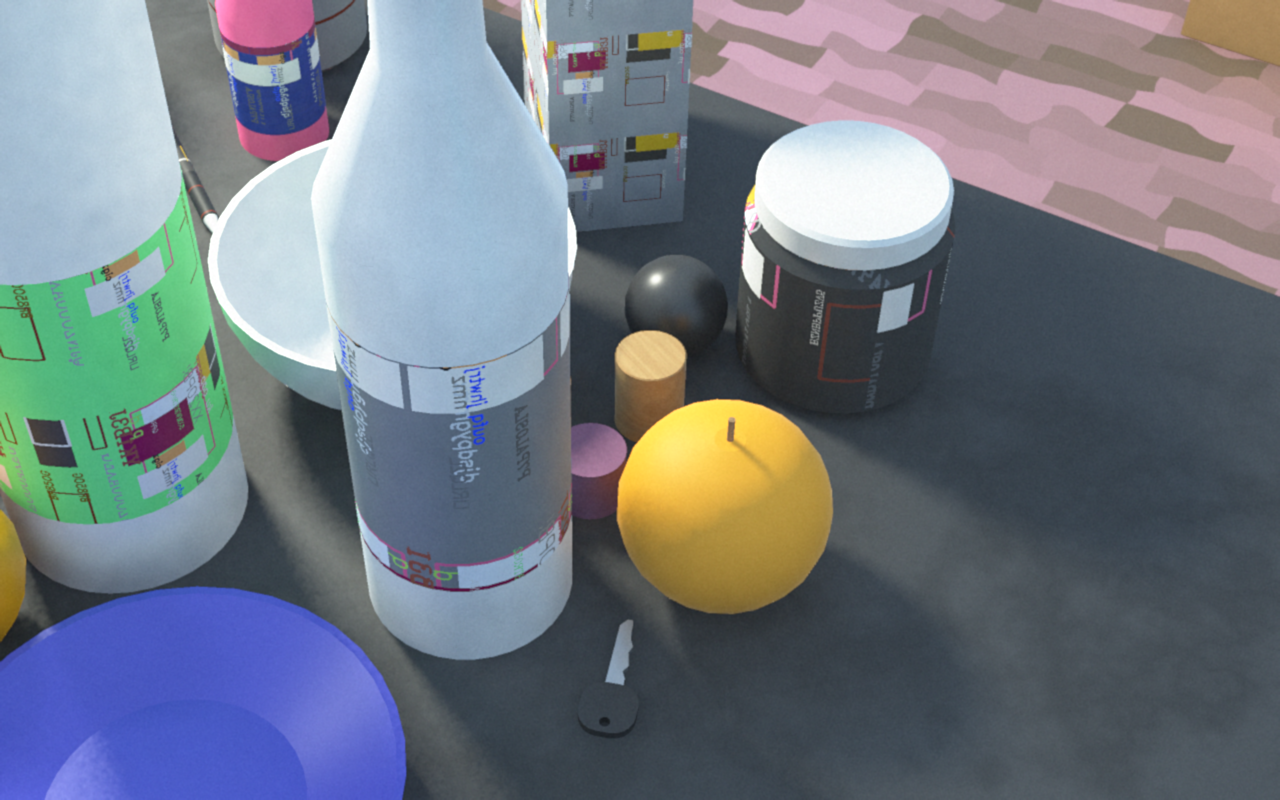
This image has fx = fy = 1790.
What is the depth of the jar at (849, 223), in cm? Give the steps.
Physical size ≈ 11.6 cm
Edge pixels: (834, 412), (858, 121)
Size in the image = √((858 - 834)² + (412 - 121)²) = 292 px
Distance = focal length · physical size / size in the image = 1790 · 11.6 / 292 = 71.1 cm
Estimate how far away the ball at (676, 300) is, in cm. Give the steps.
Physical size ≈ 4.1 cm
Edge pixels: (631, 281), (724, 322)
Size in the image = √((724 - 631)² + (322 - 281)²) = 102 px
Distance = focal length · physical size / size in the image = 1790 · 4.1 / 102 = 72.0 cm
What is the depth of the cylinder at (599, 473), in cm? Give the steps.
Physical size ≈ 3.6 cm
Edge pixels: (599, 424), (599, 518)
Size in the image = 518 - 424 = 94 px
Distance = focal length · physical size / size in the image = 1790 · 3.6 / 94 = 68.6 cm
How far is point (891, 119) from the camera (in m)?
2.247
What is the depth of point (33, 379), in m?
0.577
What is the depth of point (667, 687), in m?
0.636
